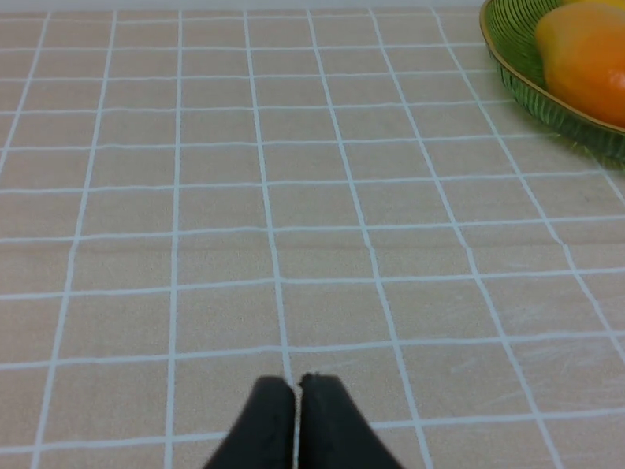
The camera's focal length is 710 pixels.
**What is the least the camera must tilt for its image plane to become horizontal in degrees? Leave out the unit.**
49

